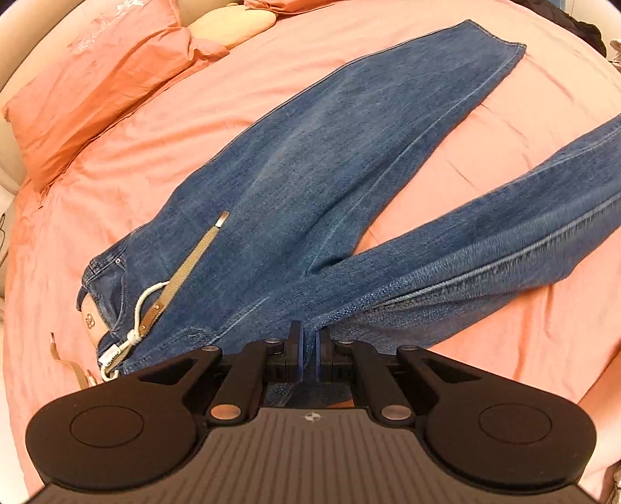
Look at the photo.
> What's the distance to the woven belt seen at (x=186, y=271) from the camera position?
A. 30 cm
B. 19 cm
A
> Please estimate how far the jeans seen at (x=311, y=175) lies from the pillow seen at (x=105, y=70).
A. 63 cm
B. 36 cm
A
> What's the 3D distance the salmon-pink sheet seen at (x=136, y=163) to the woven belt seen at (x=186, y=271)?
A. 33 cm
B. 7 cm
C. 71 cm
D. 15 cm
A
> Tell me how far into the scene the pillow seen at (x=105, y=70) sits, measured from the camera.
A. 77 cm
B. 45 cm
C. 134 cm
B
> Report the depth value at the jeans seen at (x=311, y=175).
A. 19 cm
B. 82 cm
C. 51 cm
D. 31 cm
D
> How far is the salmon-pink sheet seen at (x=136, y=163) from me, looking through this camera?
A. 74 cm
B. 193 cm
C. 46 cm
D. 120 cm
C
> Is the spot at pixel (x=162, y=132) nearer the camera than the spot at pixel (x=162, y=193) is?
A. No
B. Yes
A
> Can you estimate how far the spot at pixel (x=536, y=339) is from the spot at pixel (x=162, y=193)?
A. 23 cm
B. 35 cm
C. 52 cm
C
